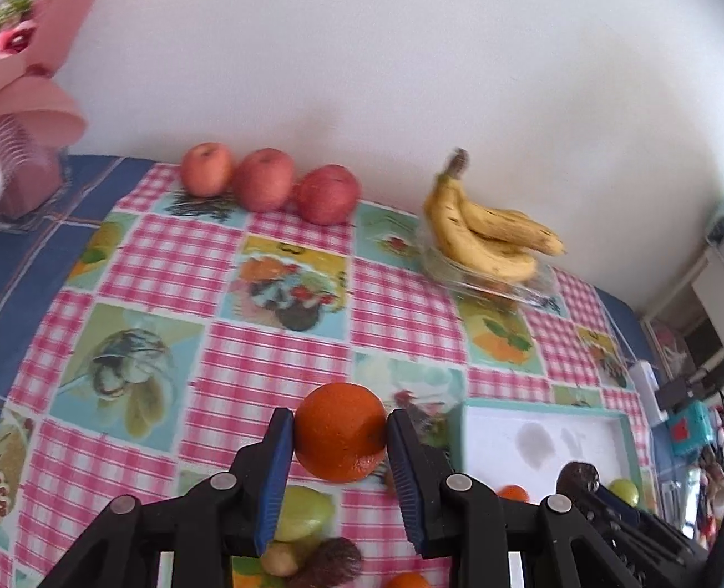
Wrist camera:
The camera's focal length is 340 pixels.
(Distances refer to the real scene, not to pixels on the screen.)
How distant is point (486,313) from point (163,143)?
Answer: 48.9 cm
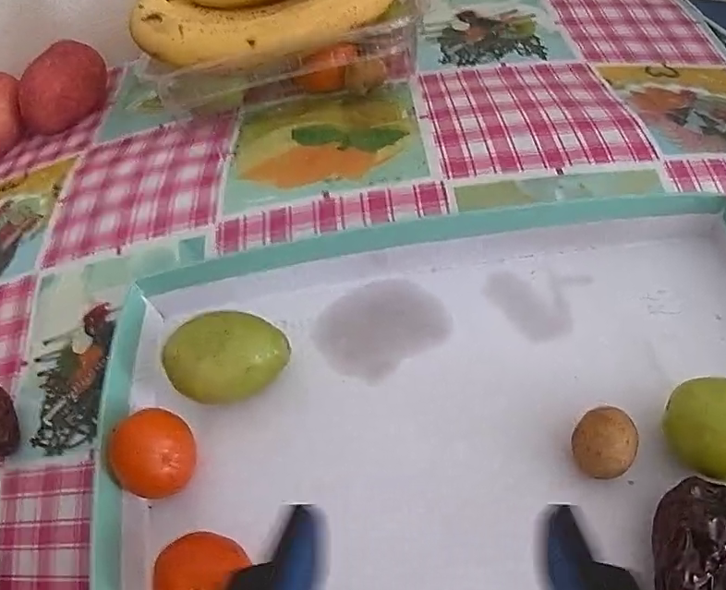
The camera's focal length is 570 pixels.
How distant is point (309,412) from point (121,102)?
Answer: 33.5 cm
